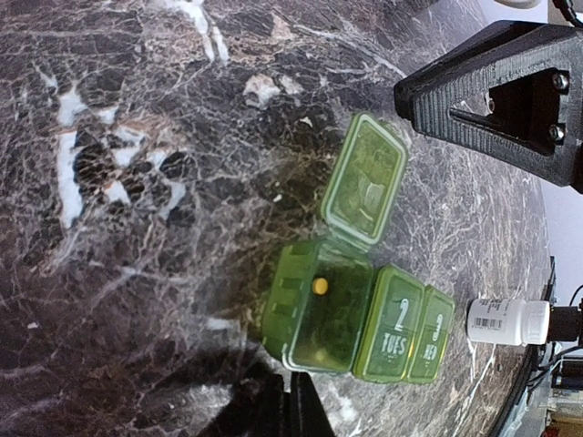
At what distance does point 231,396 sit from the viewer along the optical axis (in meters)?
0.088

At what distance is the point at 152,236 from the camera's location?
82 millimetres

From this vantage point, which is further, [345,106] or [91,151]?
[345,106]

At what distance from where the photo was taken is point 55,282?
0.211 feet

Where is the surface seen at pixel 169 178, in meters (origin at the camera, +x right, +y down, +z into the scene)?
(-0.033, -0.012, 0.086)

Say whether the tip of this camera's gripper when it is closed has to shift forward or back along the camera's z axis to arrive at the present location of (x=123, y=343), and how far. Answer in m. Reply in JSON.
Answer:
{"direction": "back", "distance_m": 0.020}

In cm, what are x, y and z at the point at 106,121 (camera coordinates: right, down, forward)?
(-5.1, -2.8, 7.6)

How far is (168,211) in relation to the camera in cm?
8.5

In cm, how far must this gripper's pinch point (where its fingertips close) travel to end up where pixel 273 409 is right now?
2.4

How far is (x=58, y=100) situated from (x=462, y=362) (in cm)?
26.1

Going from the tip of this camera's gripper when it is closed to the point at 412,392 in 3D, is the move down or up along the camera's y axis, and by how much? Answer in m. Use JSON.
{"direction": "down", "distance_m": 0.041}

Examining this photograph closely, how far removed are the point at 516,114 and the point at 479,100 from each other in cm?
19.8

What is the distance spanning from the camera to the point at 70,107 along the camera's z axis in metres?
0.070

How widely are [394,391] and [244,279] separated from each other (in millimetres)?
103

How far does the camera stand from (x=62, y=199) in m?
0.068

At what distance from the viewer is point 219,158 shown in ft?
0.315

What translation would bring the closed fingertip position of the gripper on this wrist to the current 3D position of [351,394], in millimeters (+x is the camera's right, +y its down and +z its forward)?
(26, 21, 25)

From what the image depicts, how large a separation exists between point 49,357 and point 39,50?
0.087 m

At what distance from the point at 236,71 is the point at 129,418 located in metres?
0.118

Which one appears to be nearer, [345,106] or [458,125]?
[458,125]

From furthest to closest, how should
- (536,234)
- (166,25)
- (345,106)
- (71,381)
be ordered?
1. (536,234)
2. (345,106)
3. (166,25)
4. (71,381)

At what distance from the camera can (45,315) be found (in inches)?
2.42

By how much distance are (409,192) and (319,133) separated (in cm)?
6.5

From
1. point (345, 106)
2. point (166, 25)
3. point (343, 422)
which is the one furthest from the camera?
point (345, 106)

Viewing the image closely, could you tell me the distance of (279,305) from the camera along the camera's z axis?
0.090 m

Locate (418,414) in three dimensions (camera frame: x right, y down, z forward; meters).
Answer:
(0.079, 0.114, 0.147)

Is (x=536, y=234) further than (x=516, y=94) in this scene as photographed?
Yes
